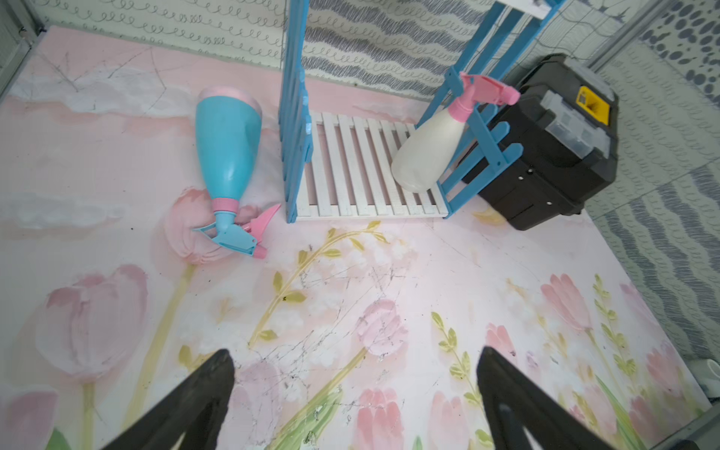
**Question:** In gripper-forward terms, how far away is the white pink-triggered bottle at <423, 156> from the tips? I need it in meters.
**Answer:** roughly 0.328 meters

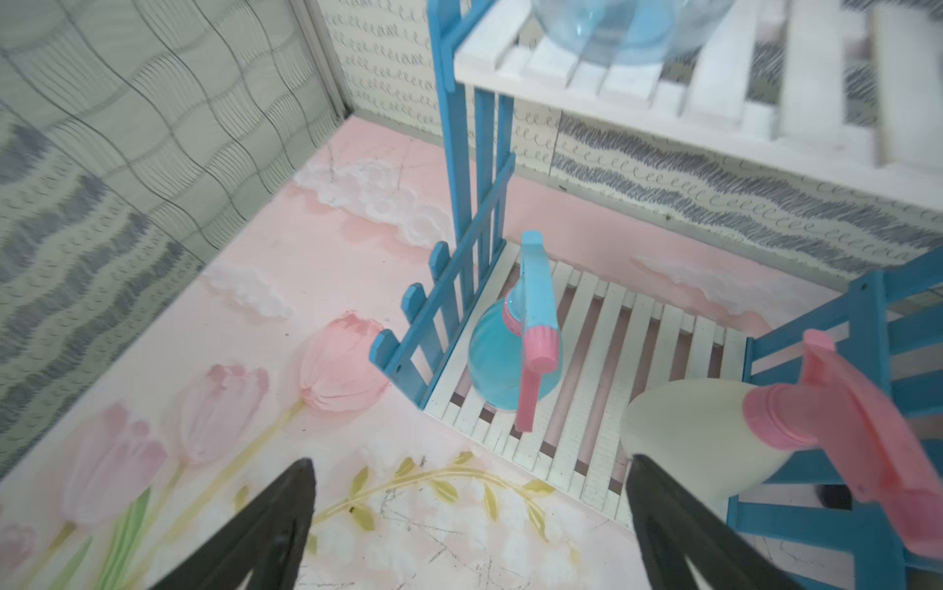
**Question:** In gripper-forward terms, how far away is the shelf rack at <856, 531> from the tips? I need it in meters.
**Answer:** roughly 0.047 meters

